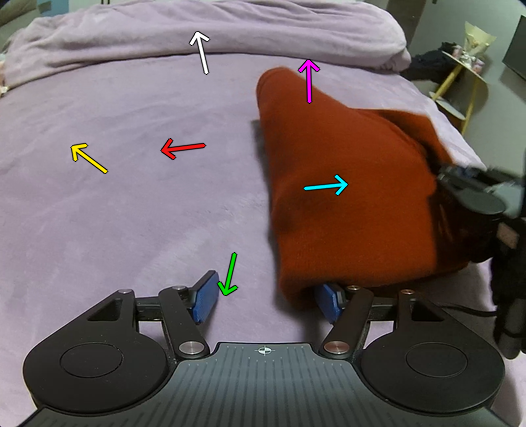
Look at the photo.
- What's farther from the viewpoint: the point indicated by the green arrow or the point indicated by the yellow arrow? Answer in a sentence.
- Ranking the point indicated by the green arrow and the point indicated by the yellow arrow by depth, the farther comes out as the point indicated by the yellow arrow.
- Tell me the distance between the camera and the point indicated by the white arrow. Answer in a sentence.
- The point indicated by the white arrow lies at roughly 17.3 inches from the camera.
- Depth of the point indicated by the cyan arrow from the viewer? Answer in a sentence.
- The range from the camera to the point indicated by the cyan arrow is 5.6 inches.
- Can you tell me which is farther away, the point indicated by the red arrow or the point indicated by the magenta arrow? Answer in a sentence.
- Between the point indicated by the red arrow and the point indicated by the magenta arrow, the object deeper in the scene is the point indicated by the magenta arrow.
